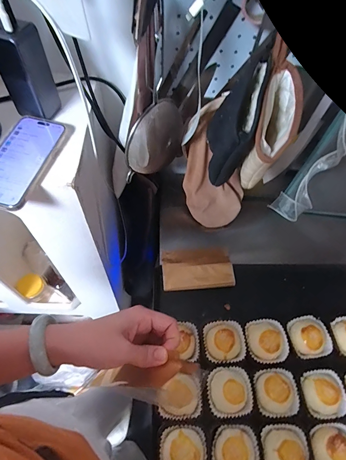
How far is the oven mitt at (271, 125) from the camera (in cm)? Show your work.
Edges: (291, 64), (250, 189)
Real size ≈ 19.7 cm
Apparent size = √((291 − 250)² + (189 − 64)²) = 132 px
Focal length ≈ 300 px
Distance from the camera = focal length × real size / apparent size = 300 × 19.7 / 132 = 44.8 cm
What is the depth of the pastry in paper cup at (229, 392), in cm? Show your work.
Edges: (230, 366), (229, 418)
Real size ≈ 7.9 cm
Apparent size = √((230 − 229)² + (418 − 366)²) = 52 px
Distance from the camera = focal length × real size / apparent size = 300 × 7.9 / 52 = 45.6 cm
